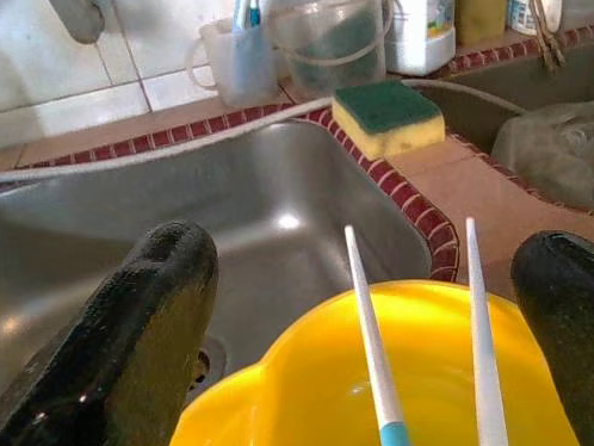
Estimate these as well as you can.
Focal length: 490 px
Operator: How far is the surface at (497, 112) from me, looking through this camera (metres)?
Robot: About 0.558 m
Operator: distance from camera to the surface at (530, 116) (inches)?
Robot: About 21.9 in
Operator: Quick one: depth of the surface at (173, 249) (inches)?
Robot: About 3.5 in
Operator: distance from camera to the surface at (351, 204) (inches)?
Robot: About 17.8 in
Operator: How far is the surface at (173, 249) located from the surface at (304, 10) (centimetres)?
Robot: About 40.4 cm
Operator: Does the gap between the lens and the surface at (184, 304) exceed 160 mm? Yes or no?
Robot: No
